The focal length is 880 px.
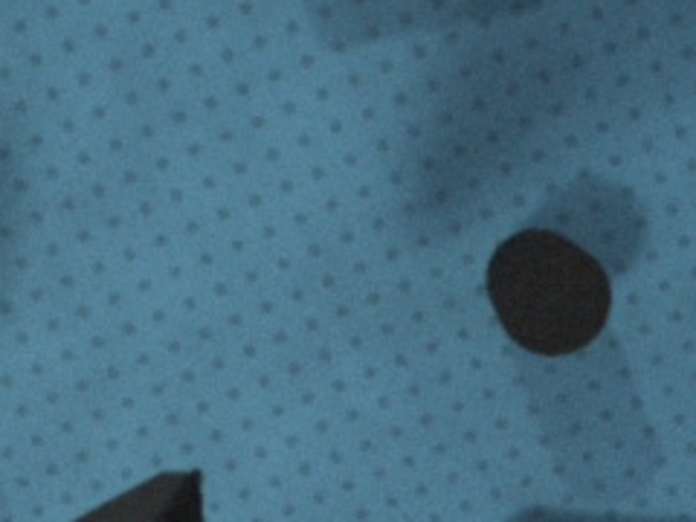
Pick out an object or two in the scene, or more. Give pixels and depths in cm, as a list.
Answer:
- cap [546,291]: 20.0 cm

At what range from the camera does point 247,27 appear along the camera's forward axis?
0.223m

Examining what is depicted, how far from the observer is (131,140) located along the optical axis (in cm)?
22.9

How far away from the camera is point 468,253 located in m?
0.228

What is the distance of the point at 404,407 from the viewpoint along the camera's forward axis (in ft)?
0.771

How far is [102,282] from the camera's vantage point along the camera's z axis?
236 mm

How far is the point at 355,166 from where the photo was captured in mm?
226
